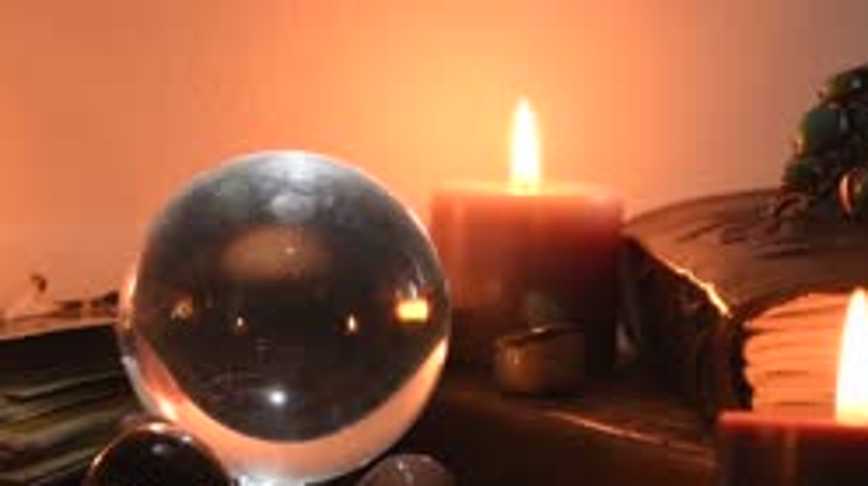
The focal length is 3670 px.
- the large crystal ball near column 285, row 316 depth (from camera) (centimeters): 100.7
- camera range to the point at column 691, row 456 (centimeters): 98.3
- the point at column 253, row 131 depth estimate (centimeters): 123.1
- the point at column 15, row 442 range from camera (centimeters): 102.2
